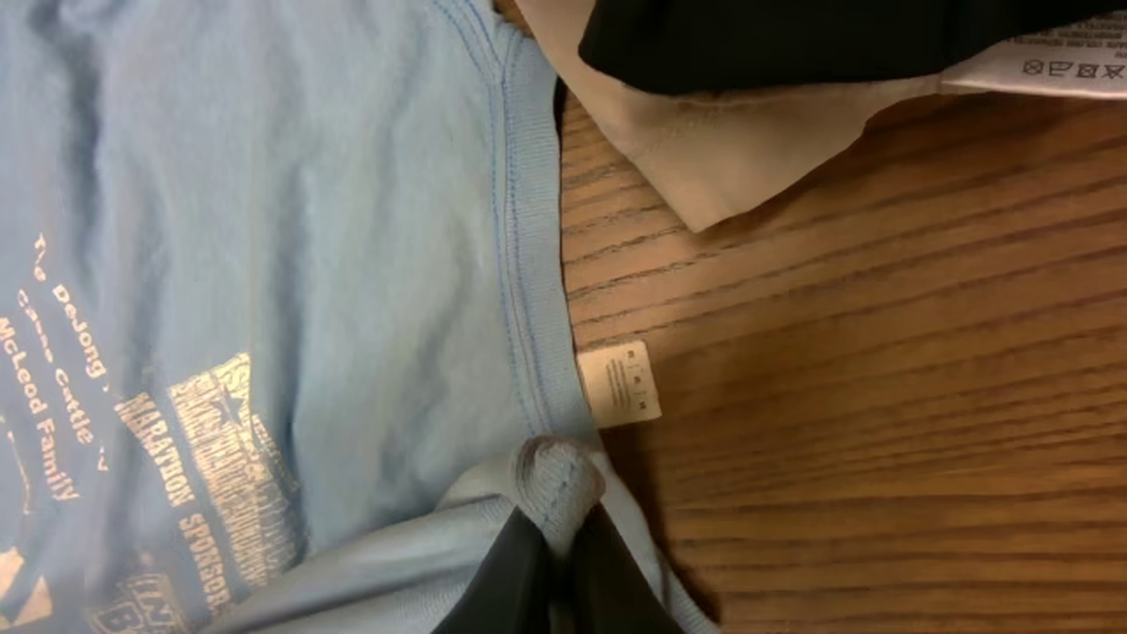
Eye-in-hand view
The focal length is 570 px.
open gripper how much for the small white tag at (620, 388), in centimetres? Return JSON. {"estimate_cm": 2.3}
Judging from the image, how far is the T-shirt at (287, 337) from the small white tag at (620, 388), in centimetres? Return JSON. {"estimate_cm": 13.1}
